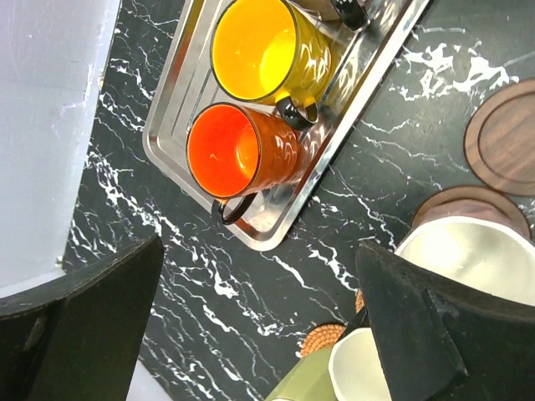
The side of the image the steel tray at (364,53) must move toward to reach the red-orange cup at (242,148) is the left.
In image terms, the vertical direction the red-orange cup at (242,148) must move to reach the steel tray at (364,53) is up.
